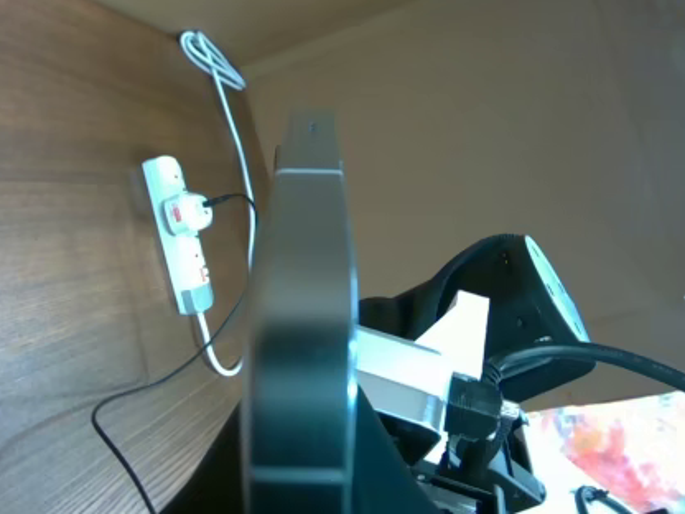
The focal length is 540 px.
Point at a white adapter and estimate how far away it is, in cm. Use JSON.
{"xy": [181, 211], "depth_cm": 64.5}
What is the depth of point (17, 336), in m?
0.44
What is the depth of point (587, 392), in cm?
89.1
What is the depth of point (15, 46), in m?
0.52
